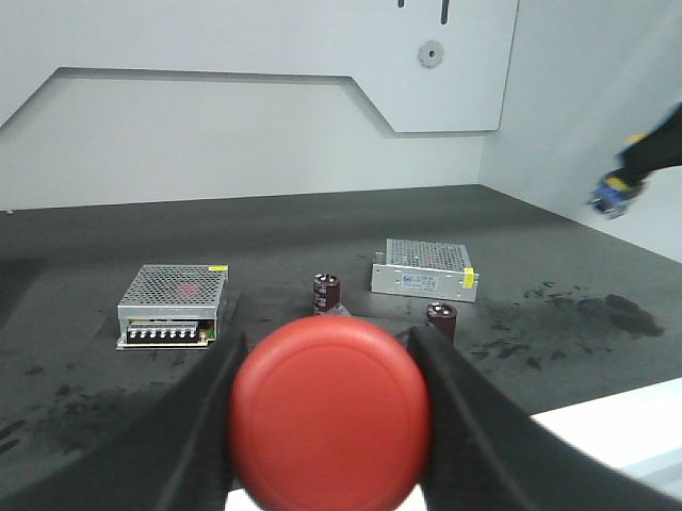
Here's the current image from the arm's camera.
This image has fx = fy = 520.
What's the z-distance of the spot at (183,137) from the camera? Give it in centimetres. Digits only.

96.6

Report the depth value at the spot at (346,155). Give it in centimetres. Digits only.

109.9

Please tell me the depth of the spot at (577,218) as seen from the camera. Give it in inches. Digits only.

39.2

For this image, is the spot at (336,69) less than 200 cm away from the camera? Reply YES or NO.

YES.

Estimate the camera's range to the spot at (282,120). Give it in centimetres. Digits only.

102.1

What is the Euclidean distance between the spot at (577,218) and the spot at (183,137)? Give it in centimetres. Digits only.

74.6

